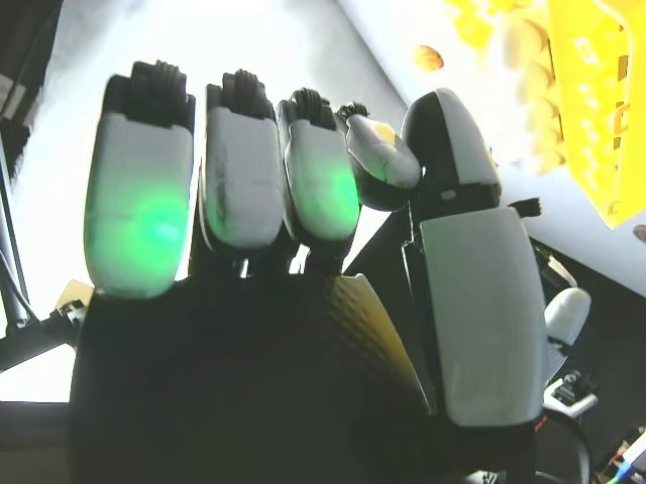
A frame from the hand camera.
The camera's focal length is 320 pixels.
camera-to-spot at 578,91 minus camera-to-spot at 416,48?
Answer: -16.3 cm
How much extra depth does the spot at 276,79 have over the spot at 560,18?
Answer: 23.4 cm
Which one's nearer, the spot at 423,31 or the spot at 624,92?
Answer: the spot at 624,92
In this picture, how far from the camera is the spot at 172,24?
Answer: 35.9 cm
